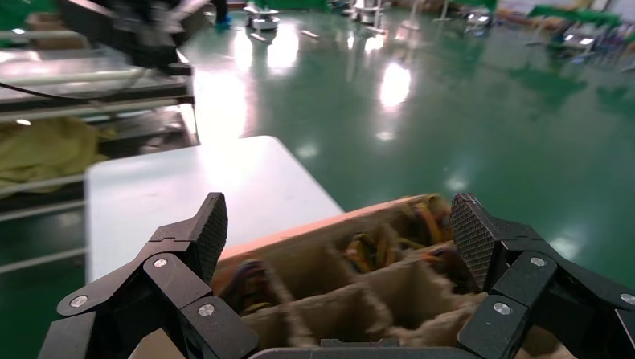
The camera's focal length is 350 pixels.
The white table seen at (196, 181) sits 98.3 cm from the camera.
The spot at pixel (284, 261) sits 45.3 cm from the camera.
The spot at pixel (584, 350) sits 9.3 cm from the camera.
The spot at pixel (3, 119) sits 104.9 cm from the camera.
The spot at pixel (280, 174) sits 104.4 cm from the camera.
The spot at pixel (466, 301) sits 39.9 cm from the camera.
